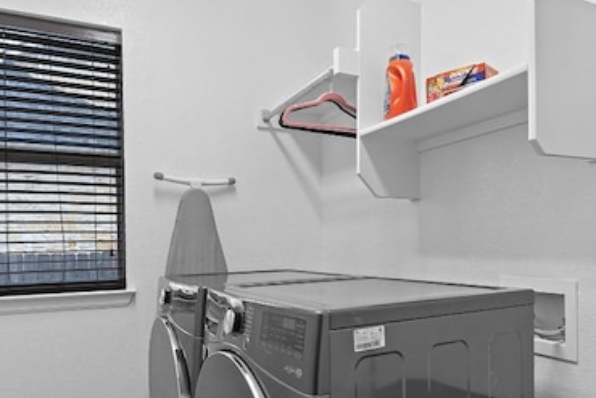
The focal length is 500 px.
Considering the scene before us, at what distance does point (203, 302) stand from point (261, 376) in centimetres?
46

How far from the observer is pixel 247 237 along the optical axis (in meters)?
2.44

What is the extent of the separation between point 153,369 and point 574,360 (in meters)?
1.48

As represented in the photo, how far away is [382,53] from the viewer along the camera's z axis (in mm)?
1748

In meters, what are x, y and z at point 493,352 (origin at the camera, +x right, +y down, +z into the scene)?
(0.44, 0.34, 1.08)

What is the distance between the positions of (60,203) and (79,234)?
148 millimetres

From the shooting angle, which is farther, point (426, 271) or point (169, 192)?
point (169, 192)

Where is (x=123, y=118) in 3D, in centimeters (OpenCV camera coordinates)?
(-76, -34, 227)

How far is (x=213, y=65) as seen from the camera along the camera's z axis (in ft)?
8.10

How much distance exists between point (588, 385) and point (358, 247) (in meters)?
1.17

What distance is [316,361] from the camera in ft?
2.89

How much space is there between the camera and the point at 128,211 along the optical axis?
7.29 ft

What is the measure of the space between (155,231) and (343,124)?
0.99 m

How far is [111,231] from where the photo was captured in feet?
7.31

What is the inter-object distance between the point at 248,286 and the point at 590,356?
0.92 metres

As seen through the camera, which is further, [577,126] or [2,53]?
[2,53]

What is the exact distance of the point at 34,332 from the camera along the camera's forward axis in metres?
2.05

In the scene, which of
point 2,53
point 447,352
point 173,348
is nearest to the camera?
point 447,352

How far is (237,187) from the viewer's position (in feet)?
8.01

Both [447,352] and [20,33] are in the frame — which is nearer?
[447,352]

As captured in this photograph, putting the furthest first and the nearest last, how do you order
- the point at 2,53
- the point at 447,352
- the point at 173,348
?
the point at 2,53 → the point at 173,348 → the point at 447,352

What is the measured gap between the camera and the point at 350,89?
2.08 m

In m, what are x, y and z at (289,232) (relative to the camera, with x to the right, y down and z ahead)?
(-0.04, 0.18, 2.51)
